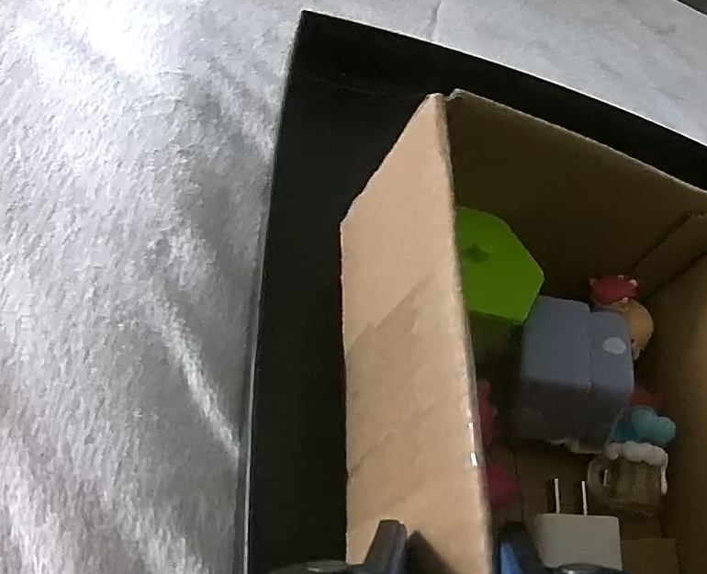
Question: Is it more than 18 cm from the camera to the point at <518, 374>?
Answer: Yes.

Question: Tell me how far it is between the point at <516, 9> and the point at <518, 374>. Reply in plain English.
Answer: Approximately 40.3 cm.

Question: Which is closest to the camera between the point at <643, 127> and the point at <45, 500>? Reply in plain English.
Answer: The point at <45, 500>.

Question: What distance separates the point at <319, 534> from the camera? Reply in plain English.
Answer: 21.3 cm, roughly.

